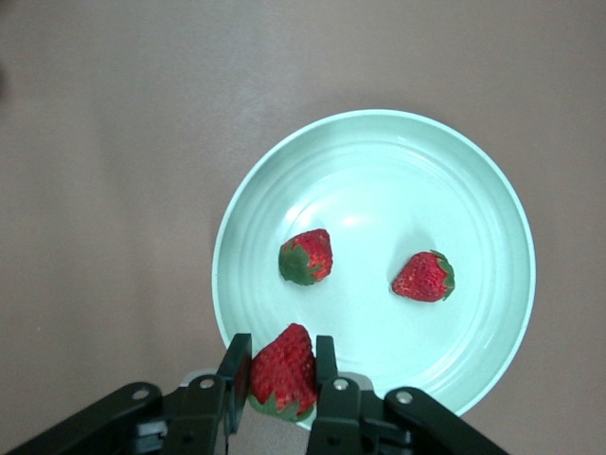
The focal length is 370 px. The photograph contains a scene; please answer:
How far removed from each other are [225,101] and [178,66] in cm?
3.6

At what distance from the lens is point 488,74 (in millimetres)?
253

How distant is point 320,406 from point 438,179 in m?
0.181

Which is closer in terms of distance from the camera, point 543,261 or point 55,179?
point 55,179

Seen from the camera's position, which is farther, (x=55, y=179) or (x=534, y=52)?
(x=534, y=52)

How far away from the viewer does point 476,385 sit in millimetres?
229

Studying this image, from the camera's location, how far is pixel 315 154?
22.6cm

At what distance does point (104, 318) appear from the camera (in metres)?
0.225

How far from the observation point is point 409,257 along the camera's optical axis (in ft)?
0.797

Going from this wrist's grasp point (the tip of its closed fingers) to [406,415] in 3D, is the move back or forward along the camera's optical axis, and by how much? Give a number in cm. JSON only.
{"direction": "back", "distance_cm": 6.3}

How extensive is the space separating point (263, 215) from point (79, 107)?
0.131m

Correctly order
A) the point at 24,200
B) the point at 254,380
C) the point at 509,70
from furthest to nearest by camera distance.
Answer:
the point at 509,70 → the point at 24,200 → the point at 254,380

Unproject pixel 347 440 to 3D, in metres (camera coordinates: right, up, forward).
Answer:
(0.010, -0.049, 0.086)

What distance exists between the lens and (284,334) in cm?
16.3

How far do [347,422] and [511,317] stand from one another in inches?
7.33

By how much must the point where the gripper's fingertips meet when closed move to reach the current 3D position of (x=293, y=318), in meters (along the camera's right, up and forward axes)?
(0.002, 0.007, 0.069)

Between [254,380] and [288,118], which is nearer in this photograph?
[254,380]

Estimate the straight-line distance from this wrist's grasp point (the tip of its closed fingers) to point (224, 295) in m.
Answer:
0.068

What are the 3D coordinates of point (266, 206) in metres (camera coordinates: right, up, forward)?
(-0.024, 0.016, 0.226)

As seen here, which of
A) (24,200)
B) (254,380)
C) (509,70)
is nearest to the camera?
(254,380)

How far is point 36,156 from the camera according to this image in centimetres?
22.0

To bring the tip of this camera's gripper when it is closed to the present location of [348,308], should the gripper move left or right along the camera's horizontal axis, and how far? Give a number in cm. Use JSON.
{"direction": "right", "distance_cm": 3.8}

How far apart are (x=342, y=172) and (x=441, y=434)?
0.168m

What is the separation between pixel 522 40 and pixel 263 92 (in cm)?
18.6

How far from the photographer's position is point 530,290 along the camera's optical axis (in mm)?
229

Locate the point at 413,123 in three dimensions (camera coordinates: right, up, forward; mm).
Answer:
(66, 67, 226)

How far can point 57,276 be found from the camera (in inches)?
8.71
